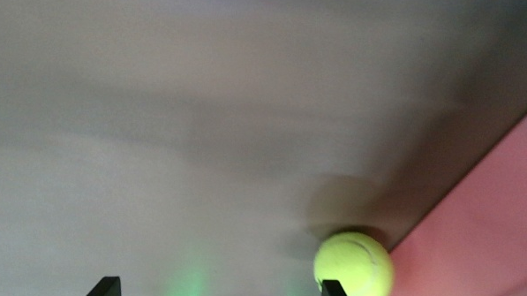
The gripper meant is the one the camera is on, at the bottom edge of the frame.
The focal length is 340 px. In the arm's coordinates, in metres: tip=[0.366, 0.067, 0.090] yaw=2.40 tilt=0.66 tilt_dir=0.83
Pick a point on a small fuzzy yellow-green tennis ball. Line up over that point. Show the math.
Small fuzzy yellow-green tennis ball: at (355, 270)
Spot straight below the gripper: (229, 152)
Offset right in the picture ≈ 0.099 m
Offset up in the picture ≈ -0.101 m
Picture right, in the arm's axes = (cos(yaw), sin(yaw)) = (cos(2.40), sin(2.40)) = (-0.737, 0.675)
Picture up, in the arm's axes = (-sin(yaw), cos(yaw)) = (-0.675, -0.737)
Move = offset right × picture right + offset up × picture up = 0.099 × (-0.737, 0.675) + (-0.101) × (-0.675, -0.737) = (-0.005, 0.141) m
Goal = tip + move = (0.366, 0.067) + (-0.005, 0.141) = (0.361, 0.208) m
Distance to move = √((-0.005)² + 0.141²) = 0.141 m
Lined up before moving (within 0.02 m)? 0.141 ≥ 0.02, so no
